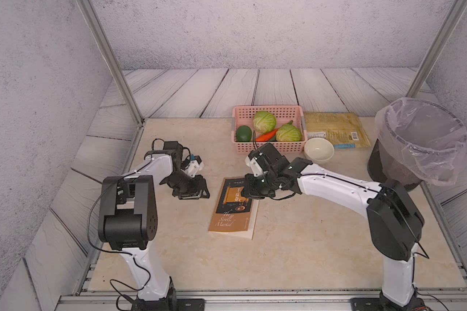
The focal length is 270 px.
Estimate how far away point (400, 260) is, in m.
0.506
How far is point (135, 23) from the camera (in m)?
0.942
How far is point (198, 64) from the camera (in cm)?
106.5
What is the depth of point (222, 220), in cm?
90.5
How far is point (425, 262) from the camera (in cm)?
83.5
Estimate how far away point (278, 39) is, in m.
0.988
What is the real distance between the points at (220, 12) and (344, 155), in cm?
70.8
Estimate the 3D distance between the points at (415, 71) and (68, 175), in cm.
127.0
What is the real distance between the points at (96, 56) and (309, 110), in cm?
86.7
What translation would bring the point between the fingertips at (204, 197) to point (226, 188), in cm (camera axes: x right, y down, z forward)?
7.2, -2.3, 3.8
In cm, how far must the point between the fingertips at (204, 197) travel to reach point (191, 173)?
11.5
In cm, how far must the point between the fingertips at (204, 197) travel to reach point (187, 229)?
11.6
